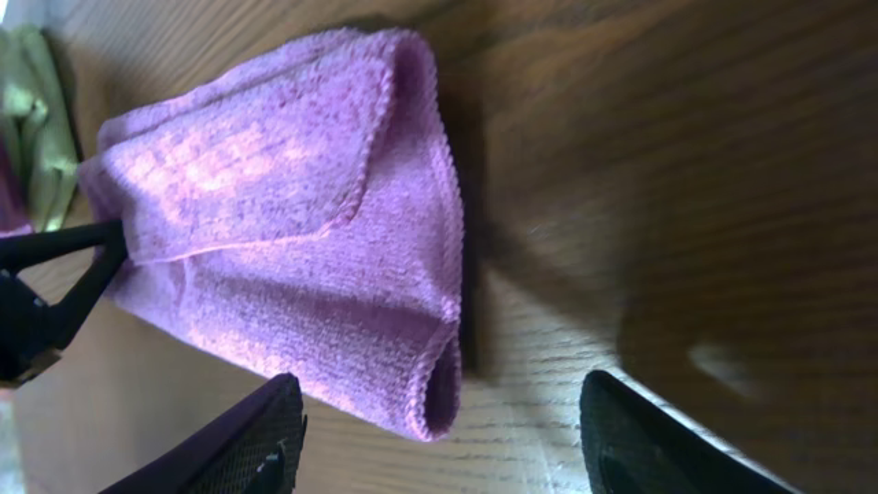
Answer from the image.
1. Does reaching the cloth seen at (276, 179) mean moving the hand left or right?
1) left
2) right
1) left
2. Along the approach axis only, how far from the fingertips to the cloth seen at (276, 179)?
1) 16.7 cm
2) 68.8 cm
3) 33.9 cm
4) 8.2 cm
4) 8.2 cm
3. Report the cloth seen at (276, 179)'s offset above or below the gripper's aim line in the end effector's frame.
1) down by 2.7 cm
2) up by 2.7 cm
2) up by 2.7 cm
